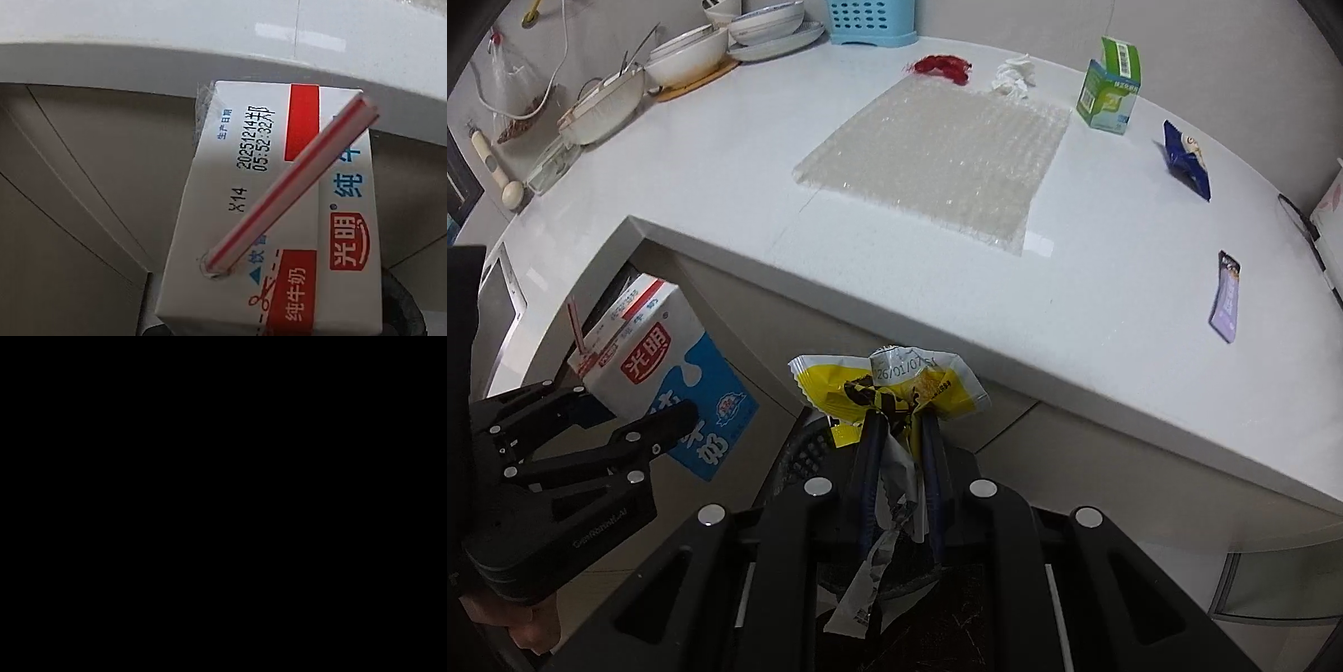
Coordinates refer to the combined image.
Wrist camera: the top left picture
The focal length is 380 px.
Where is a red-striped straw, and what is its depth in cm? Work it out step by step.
Pixel: (288, 185)
Edges: (207, 270), (371, 101)
Size in the image = sqrt((371 - 207)^2 + (270 - 101)^2) = 235 px
True size ≈ 4.1 cm
Distance from the camera = focal length * true size / size in the image = 380 * 4.1 / 235 = 6.6 cm
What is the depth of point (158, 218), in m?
0.461
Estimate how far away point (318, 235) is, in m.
0.071
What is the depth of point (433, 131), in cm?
19.0
